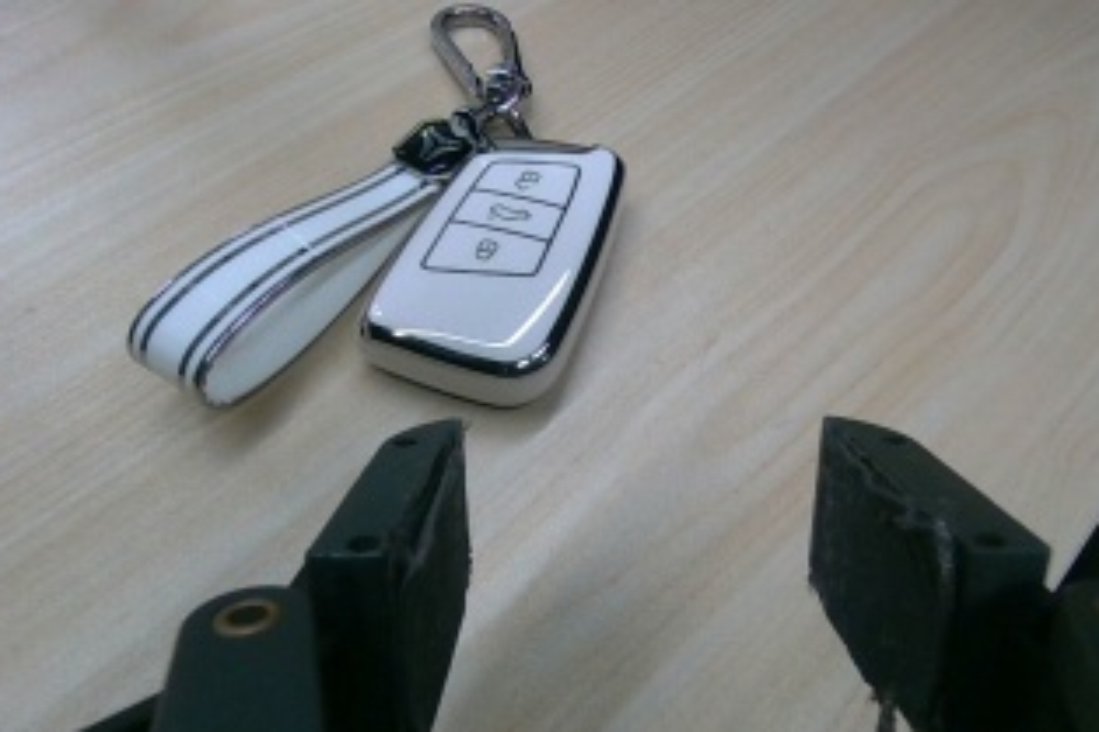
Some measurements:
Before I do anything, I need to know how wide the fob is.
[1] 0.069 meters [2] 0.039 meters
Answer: 2
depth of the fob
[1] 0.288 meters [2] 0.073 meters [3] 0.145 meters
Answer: 3
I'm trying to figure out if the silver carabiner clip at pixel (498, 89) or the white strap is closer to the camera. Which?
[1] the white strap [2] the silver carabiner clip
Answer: 1
